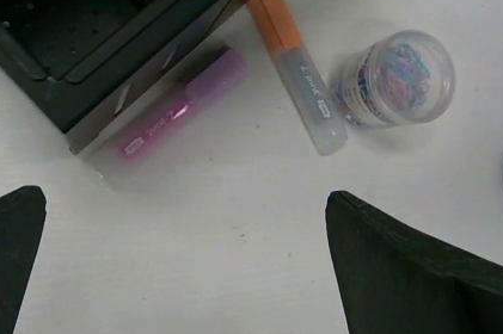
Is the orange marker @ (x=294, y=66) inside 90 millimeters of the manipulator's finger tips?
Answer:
no
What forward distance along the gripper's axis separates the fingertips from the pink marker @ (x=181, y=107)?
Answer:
around 11.8 centimeters
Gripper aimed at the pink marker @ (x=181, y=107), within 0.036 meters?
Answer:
no
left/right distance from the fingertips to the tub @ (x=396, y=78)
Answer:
right 12.8 centimeters
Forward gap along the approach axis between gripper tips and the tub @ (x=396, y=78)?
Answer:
around 13.7 centimeters
